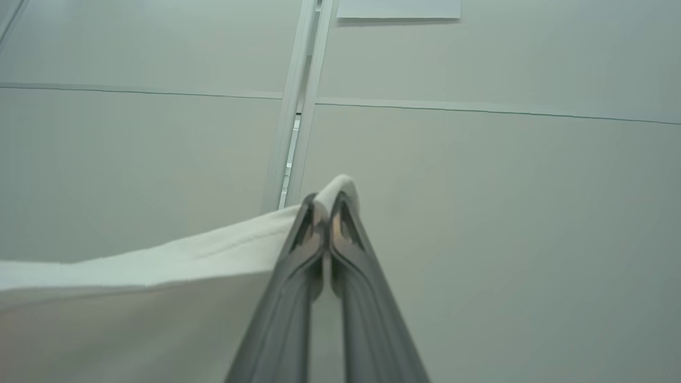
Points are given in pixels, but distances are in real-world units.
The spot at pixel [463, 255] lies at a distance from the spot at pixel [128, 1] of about 124.1 centimeters.
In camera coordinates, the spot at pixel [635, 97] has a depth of 75.5 centimeters.
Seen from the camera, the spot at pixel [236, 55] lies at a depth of 89.2 centimeters.
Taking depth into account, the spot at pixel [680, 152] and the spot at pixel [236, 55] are 106.3 centimeters apart.
